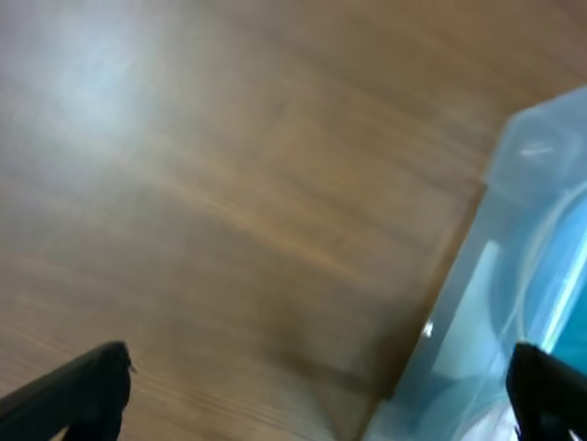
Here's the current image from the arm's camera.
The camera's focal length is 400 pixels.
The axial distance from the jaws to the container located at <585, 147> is 16 cm.
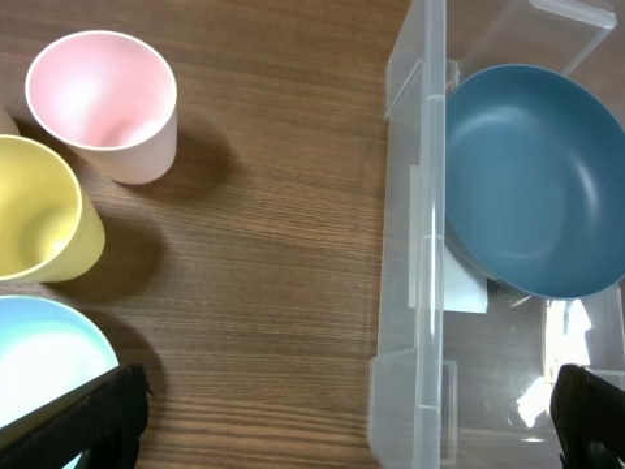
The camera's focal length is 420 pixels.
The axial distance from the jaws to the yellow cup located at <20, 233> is 18 cm.
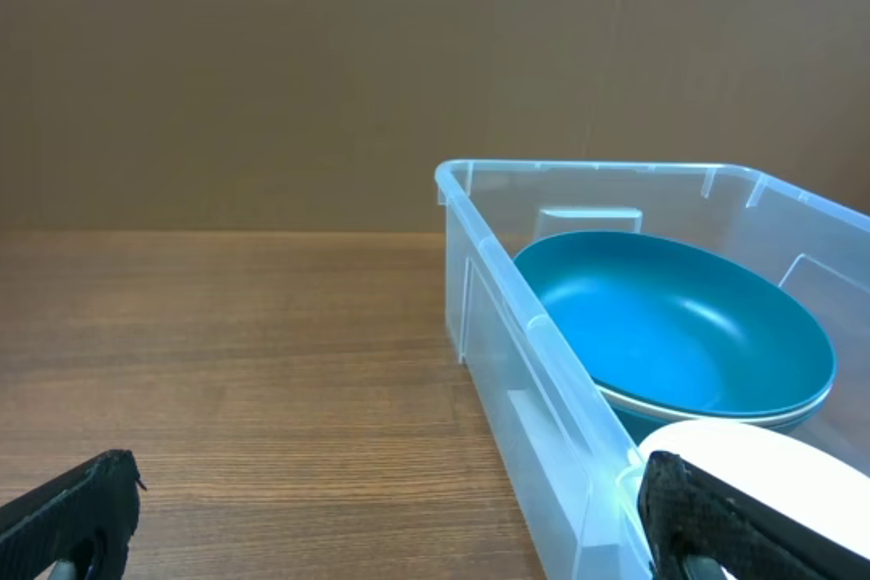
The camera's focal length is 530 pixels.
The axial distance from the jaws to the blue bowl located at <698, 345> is 26 cm.
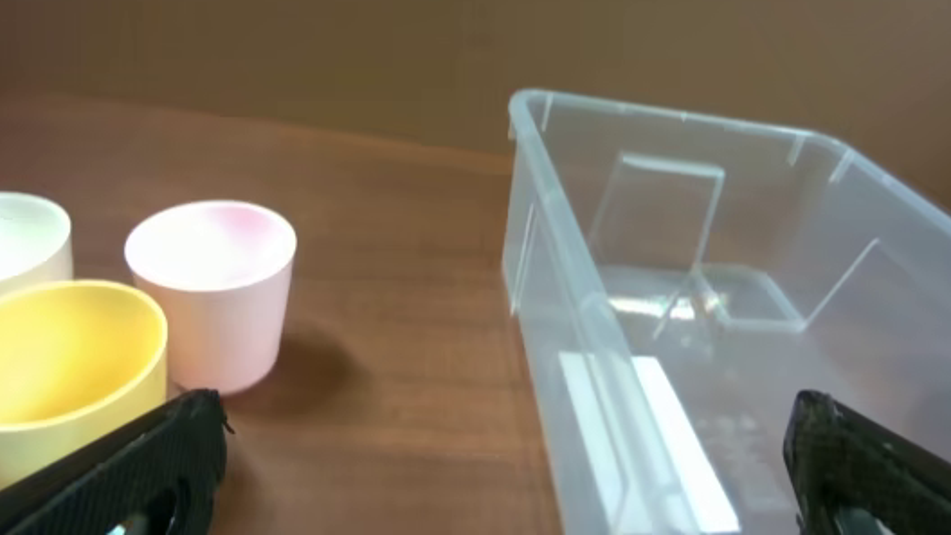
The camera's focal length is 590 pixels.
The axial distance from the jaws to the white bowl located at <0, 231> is 18 cm.
